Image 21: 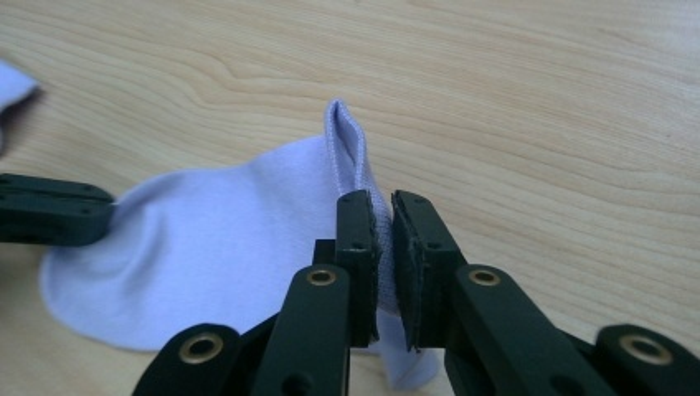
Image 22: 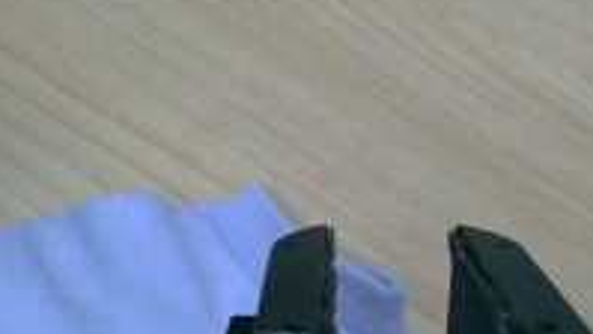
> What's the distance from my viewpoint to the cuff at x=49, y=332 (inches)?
6.2 inches.
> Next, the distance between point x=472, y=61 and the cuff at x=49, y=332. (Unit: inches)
5.9 inches.
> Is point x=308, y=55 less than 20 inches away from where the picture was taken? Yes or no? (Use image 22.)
Yes.
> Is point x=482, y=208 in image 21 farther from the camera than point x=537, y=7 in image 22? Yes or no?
No.
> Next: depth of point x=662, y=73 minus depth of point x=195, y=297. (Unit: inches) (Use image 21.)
1.7 inches.
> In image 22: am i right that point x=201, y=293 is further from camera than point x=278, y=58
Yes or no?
No.
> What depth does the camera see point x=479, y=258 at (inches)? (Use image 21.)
5.6 inches.
